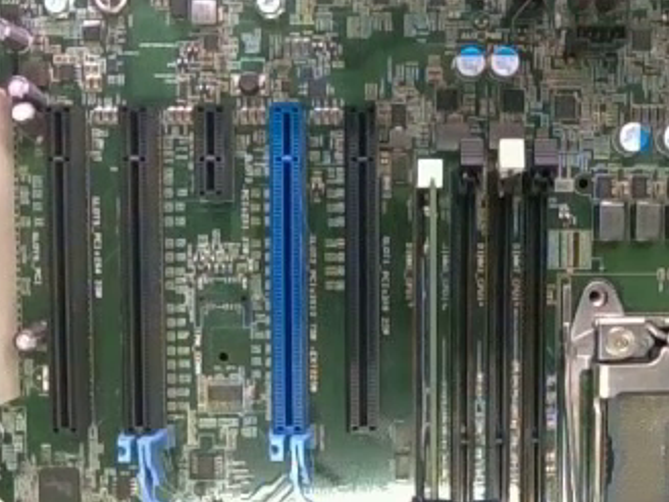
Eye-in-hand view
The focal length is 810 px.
estimated 3D distance, the spot at x=347, y=415 to the spot at x=429, y=137:
0.082 meters
the spot at x=270, y=170 depth (from camera):
0.228 meters
the spot at x=270, y=170 / the spot at x=457, y=25 distance:
0.068 meters
camera depth of the spot at x=429, y=137:
0.230 meters
